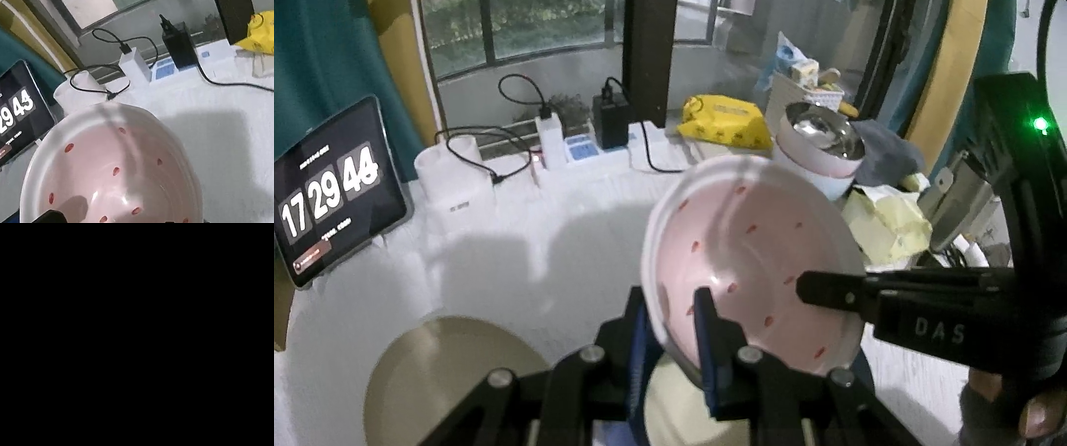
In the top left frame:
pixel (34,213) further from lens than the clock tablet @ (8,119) No.
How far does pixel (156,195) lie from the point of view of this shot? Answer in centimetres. 14.8 centimetres.
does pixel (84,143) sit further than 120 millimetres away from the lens Yes.
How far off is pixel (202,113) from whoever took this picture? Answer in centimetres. 32.4 centimetres.
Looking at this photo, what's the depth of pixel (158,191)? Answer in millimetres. 148 millimetres.
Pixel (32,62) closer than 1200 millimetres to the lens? Yes.
